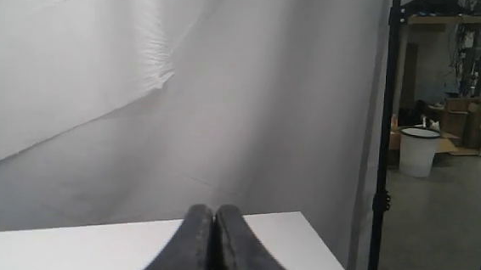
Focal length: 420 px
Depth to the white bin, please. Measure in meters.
3.16 m
